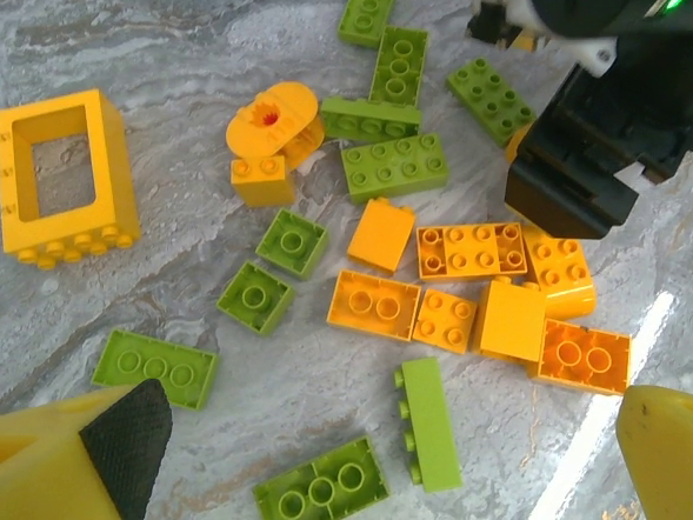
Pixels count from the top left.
Input: The slim green brick: how far in front of the fingers, along the direction the hand points?
Output: about 102 millimeters
Input: left/right distance from the fingertips to the slim green brick
Output: right by 22 millimeters
